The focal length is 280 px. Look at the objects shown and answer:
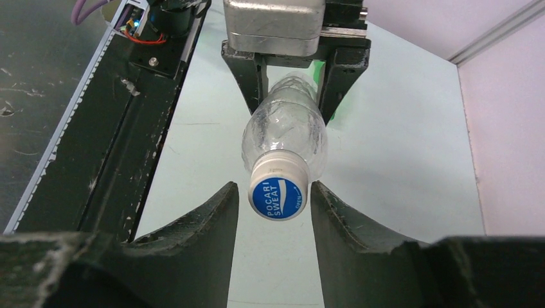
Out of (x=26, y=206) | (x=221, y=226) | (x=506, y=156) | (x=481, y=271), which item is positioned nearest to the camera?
(x=481, y=271)

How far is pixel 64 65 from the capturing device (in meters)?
0.396

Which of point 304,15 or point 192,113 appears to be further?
point 192,113

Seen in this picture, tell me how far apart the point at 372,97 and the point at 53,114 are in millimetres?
583

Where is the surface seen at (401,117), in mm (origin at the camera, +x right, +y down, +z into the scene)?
(293, -85, 640)

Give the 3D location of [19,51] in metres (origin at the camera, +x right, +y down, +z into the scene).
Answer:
(-0.354, -0.144, 0.380)

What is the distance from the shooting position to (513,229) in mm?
588

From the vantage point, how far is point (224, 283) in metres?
0.111

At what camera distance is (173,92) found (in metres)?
0.448

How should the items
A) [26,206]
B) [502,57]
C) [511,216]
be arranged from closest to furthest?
[26,206] < [511,216] < [502,57]

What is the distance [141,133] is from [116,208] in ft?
0.366

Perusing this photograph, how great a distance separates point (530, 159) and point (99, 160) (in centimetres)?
82.4

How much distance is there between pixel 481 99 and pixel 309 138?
2.591ft

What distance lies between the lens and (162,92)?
44.0cm

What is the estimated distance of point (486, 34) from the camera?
29.39 inches

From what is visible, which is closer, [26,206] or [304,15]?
[304,15]

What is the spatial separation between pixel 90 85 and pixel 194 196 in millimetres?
221

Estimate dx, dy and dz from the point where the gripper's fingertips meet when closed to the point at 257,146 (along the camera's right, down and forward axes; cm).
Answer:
(-0.9, -2.2, 1.1)

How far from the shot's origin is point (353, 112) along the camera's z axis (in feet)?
1.919

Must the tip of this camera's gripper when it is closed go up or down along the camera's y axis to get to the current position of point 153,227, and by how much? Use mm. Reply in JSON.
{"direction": "down", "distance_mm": 82}

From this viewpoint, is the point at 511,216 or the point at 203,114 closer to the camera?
the point at 203,114

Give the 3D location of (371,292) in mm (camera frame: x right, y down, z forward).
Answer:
(20, 29, 57)

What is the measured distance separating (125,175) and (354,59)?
34.3 cm

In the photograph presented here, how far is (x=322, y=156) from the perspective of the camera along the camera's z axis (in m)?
0.175

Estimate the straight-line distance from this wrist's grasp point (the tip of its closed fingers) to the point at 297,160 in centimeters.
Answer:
2.0

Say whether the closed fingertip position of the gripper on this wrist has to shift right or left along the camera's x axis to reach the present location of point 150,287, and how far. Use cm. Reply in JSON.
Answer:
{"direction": "left", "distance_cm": 2.4}

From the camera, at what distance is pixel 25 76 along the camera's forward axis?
37.3cm
